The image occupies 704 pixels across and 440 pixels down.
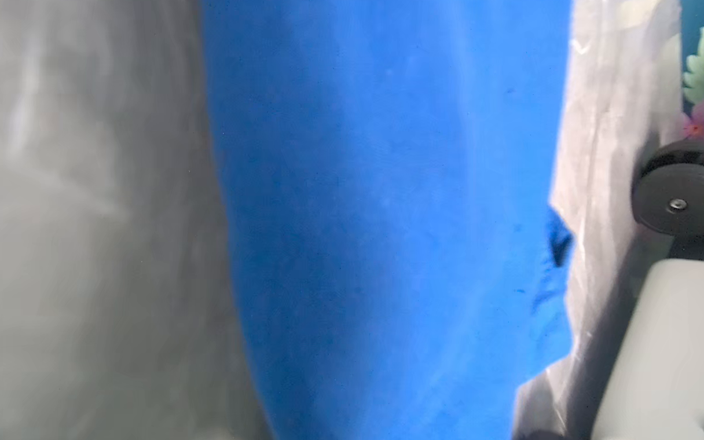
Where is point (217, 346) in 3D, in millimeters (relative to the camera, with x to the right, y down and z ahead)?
(-35, 30, 95)

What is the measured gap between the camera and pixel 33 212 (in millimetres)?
71

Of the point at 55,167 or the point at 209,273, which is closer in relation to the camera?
the point at 55,167

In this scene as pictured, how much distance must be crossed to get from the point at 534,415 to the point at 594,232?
12.9 cm

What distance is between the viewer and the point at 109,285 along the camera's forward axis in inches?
3.11

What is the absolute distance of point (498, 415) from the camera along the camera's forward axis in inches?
5.85

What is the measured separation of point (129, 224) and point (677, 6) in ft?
1.651

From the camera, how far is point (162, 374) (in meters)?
0.086

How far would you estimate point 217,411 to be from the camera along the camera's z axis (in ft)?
0.310

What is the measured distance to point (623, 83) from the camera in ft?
0.992

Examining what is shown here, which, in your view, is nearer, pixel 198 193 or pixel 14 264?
pixel 14 264

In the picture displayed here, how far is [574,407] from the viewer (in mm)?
270

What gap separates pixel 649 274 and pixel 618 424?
12.6cm

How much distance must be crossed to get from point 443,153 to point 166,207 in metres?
0.066

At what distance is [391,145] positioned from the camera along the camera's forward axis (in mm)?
87

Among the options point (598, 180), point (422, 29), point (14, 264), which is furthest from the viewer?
point (598, 180)

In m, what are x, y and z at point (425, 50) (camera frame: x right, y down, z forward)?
(0.016, -0.035, 0.091)

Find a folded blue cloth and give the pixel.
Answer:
(371, 179)
